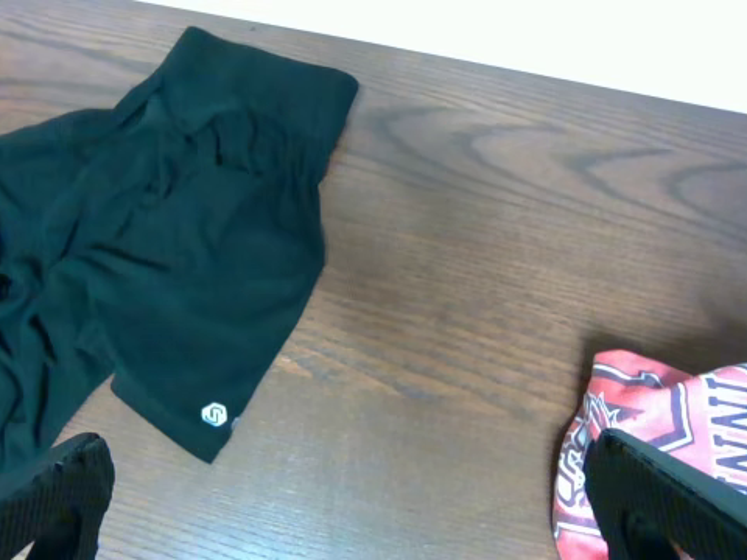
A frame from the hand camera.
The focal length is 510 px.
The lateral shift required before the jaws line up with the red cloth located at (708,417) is 0.238 m right.
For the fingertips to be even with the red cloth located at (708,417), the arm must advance 0.188 m.
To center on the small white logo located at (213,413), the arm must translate left.
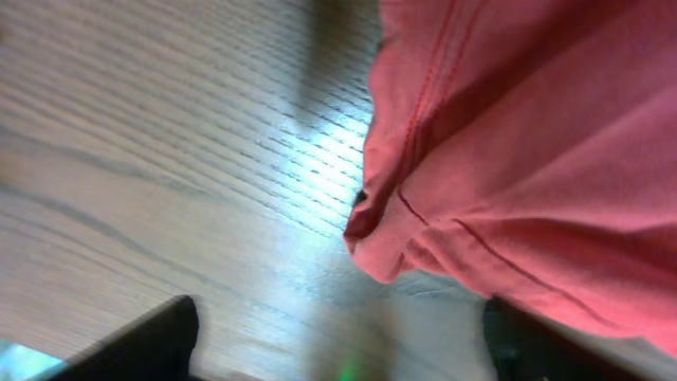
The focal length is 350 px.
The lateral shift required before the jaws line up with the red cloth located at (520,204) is 0.060 m right.
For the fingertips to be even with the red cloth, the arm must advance 0.029 m.
